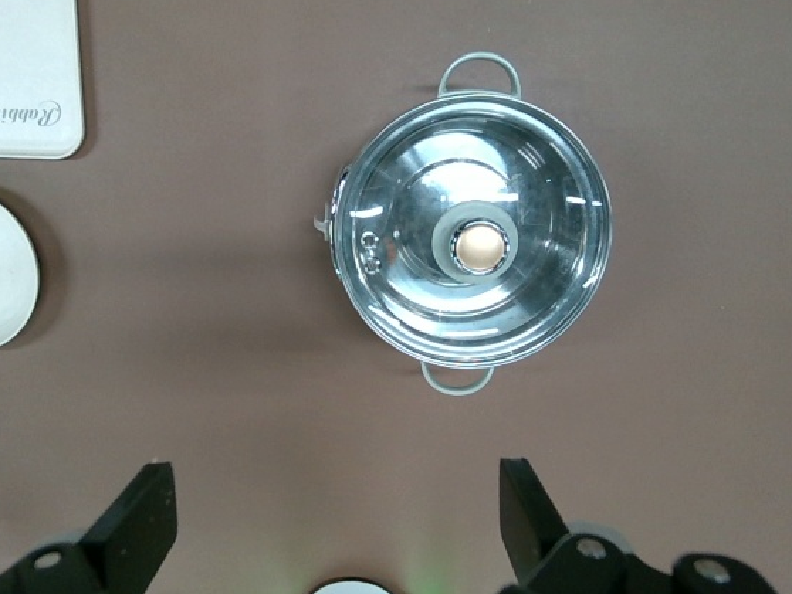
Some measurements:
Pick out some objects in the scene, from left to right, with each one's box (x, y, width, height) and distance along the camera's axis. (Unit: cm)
1. silver pot with lid: [315, 52, 297, 344]; 43.9 cm
2. white round object: [454, 223, 53, 49]; 43.4 cm

